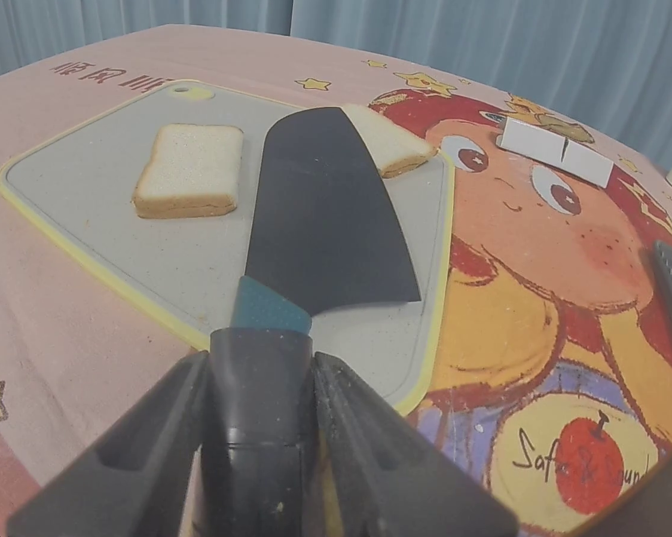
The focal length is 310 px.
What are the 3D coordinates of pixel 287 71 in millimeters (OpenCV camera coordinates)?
(-47, -220, 300)

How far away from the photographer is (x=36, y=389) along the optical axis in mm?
72

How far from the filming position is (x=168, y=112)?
0.626ft

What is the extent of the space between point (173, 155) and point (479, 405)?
17.7 centimetres

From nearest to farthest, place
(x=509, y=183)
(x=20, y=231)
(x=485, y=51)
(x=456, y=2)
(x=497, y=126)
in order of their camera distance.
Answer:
1. (x=20, y=231)
2. (x=509, y=183)
3. (x=497, y=126)
4. (x=456, y=2)
5. (x=485, y=51)

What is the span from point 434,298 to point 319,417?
0.247 ft

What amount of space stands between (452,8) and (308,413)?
1.00 m

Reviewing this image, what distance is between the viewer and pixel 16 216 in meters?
0.11

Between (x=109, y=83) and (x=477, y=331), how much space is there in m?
0.36

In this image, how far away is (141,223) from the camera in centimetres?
12.3

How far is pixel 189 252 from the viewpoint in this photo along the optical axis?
0.398 ft

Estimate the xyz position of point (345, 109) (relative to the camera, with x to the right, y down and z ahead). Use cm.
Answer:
(1.1, -11.7, 21.2)

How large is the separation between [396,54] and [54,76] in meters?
0.91

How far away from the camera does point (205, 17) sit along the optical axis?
825mm

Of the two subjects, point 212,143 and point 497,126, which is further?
point 497,126

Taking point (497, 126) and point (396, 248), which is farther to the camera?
point (497, 126)

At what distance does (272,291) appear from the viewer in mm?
106

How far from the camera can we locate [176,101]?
0.20 meters

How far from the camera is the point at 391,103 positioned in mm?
283

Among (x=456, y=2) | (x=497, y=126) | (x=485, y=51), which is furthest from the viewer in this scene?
(x=485, y=51)

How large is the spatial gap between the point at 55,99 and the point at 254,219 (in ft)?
0.87

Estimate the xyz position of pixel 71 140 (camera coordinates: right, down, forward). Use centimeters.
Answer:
(-18.0, -8.2, 15.0)

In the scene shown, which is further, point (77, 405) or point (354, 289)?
point (354, 289)
